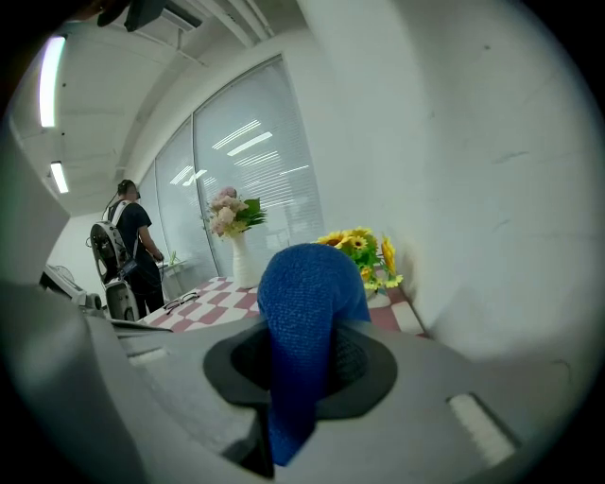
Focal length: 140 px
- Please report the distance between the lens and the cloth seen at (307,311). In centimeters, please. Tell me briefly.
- The cloth seen at (307,311) has a depth from the camera of 7.5 centimeters.
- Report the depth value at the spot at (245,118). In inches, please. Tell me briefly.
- The depth of the spot at (245,118) is 34.1 inches.
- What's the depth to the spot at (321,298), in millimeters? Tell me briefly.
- Measured from the camera, the spot at (321,298) is 78 millimeters away.
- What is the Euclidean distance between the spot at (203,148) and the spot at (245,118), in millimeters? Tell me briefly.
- Taking depth into account, the spot at (203,148) and the spot at (245,118) are 520 millimeters apart.
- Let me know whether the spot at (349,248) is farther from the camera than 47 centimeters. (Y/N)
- N
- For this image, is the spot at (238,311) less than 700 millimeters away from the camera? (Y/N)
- Y
